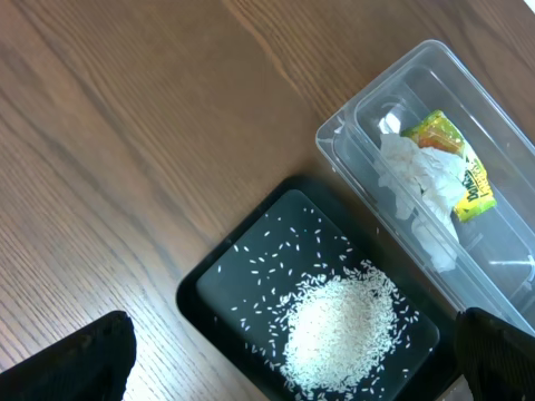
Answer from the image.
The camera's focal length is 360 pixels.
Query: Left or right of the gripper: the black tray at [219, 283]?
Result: left
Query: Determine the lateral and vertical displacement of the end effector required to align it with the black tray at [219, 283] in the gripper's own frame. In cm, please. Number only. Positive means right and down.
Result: [-7.9, 18.0]
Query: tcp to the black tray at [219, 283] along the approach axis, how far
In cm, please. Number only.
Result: 24.1
